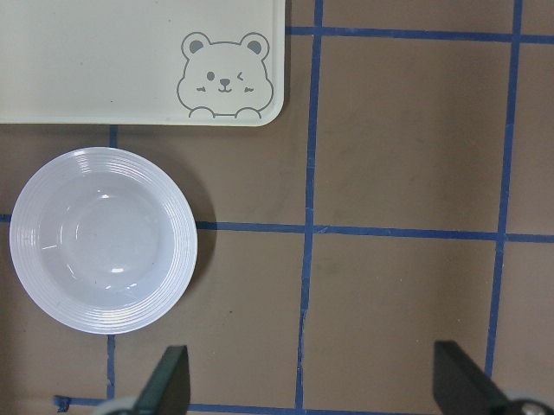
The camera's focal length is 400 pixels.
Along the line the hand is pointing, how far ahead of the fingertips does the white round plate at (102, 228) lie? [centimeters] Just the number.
33.9
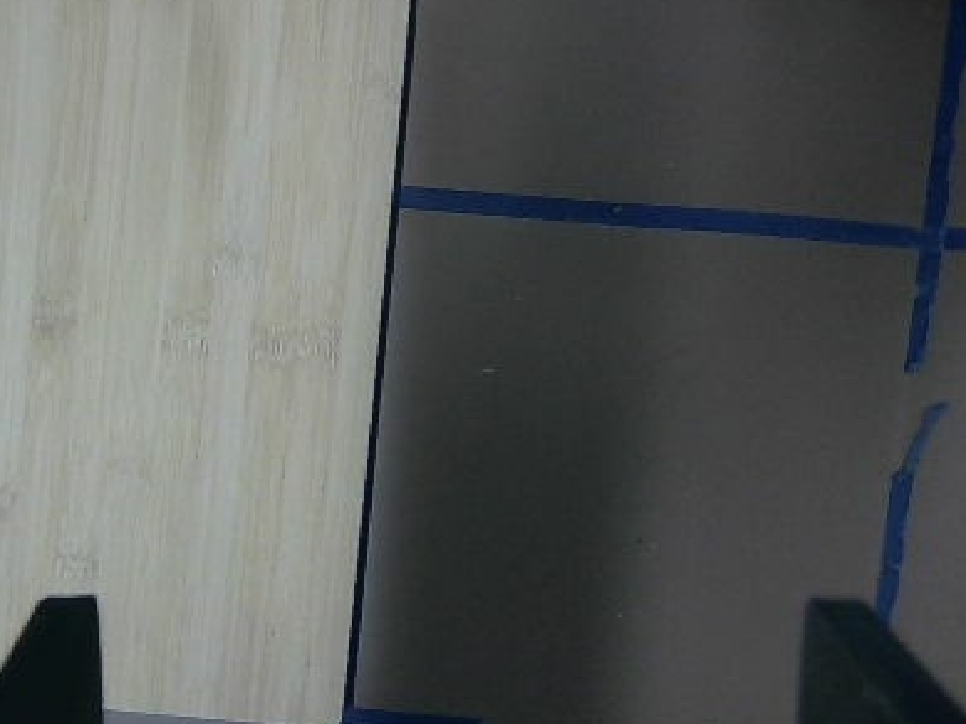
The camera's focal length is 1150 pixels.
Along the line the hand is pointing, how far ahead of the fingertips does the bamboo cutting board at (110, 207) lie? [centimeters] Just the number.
34.3
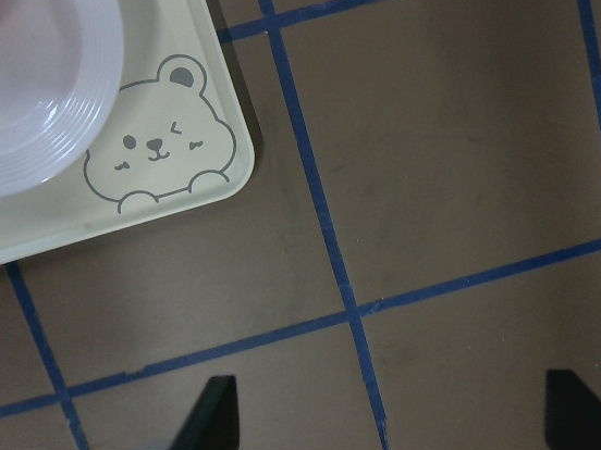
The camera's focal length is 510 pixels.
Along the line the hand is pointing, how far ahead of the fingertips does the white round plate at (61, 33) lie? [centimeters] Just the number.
21.8
